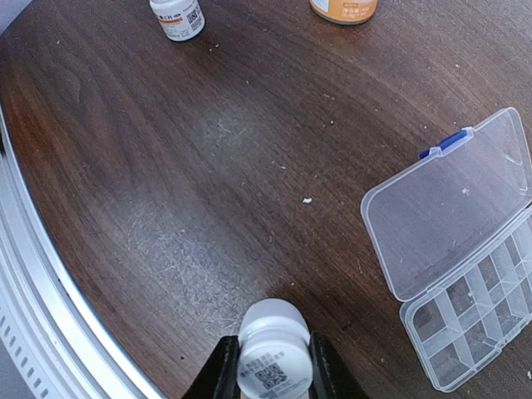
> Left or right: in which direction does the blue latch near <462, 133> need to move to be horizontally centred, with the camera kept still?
left
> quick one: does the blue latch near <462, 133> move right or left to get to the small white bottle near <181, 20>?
left
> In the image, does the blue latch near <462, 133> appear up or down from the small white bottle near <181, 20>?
down
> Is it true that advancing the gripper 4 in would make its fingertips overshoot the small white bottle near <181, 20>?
no
